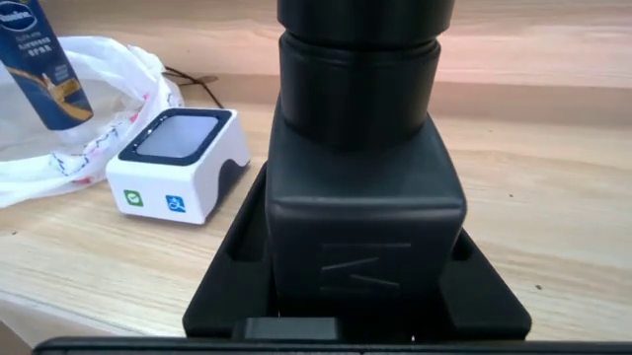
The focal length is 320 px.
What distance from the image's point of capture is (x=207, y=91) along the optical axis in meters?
0.570

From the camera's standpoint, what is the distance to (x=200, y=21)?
1.942 feet

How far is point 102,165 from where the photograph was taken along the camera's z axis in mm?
351

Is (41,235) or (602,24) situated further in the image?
(602,24)

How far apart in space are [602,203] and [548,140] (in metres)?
0.105

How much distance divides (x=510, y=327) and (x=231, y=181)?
293 mm

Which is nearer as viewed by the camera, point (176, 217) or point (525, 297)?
point (525, 297)

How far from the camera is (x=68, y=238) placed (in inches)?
11.86

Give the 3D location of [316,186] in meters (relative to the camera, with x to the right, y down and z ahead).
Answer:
(0.001, 0.002, 0.060)

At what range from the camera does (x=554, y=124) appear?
0.391 m

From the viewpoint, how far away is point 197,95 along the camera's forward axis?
1.854 ft

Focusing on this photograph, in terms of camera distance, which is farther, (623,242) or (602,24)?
(602,24)

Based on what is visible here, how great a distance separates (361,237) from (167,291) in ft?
0.778

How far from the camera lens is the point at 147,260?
27.4 cm

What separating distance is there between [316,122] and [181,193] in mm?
238

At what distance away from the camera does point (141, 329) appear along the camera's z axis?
9.00 inches

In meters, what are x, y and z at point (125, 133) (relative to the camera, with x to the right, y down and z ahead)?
(-0.212, -0.051, 0.367)

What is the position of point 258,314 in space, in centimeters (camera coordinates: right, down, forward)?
(-1.1, 2.8, 6.8)

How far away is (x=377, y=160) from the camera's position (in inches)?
2.58

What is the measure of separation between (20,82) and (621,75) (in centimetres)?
77.4

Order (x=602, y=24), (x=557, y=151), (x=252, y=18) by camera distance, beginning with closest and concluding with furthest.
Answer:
(x=557, y=151)
(x=602, y=24)
(x=252, y=18)

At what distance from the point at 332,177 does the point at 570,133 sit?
1.422 ft

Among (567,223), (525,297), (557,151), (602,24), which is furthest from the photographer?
(602,24)
